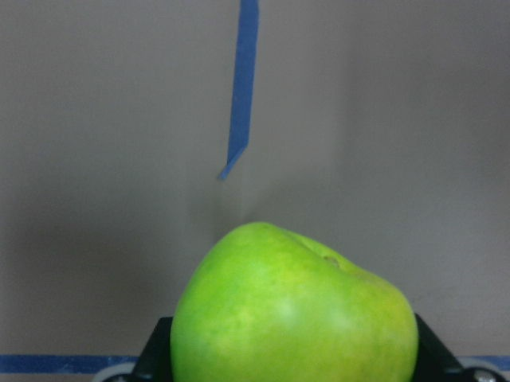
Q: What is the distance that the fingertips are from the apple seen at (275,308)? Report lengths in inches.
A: 1.6in.
